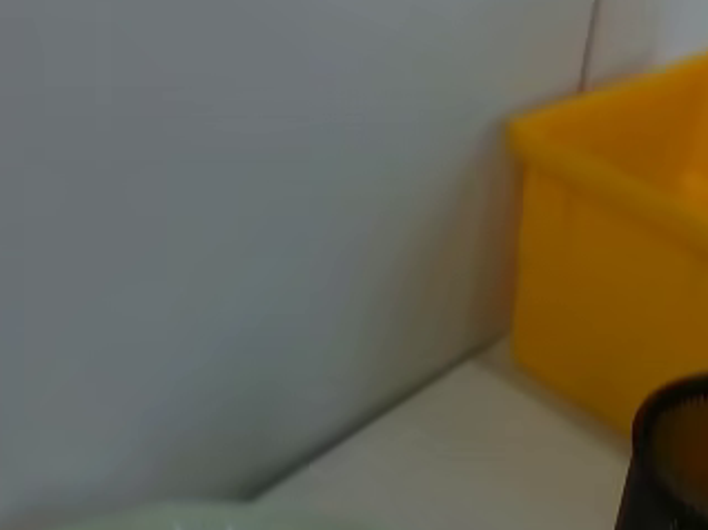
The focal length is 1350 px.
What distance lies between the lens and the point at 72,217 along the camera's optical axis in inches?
15.11

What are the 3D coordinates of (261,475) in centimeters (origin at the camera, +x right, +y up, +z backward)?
(-3.5, -8.0, -51.3)

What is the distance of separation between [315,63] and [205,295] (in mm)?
82

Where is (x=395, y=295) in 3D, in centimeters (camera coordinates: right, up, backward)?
(1.6, -1.2, -53.0)

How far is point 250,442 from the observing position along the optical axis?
1.634ft

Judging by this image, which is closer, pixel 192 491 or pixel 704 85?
pixel 192 491

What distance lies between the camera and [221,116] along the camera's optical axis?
413 mm

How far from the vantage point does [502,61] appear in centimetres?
51.9

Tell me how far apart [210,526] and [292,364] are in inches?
3.79

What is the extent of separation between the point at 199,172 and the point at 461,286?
0.18 metres

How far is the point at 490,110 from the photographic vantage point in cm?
52.8

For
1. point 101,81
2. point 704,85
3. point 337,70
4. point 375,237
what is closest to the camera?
point 101,81

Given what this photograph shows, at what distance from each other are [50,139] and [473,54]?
7.45 inches

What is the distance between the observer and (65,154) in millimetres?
373

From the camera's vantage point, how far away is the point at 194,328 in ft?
1.46

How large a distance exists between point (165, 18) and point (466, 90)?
159mm

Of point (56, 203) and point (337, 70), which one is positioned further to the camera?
point (337, 70)

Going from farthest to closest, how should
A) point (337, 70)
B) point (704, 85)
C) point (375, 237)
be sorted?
point (704, 85) > point (375, 237) > point (337, 70)

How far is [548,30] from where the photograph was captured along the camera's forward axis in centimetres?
53.6

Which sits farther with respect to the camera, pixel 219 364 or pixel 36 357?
pixel 219 364

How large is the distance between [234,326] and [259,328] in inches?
0.51

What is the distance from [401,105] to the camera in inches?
18.94

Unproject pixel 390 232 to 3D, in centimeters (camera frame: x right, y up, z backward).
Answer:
(1.4, 1.2, -51.0)
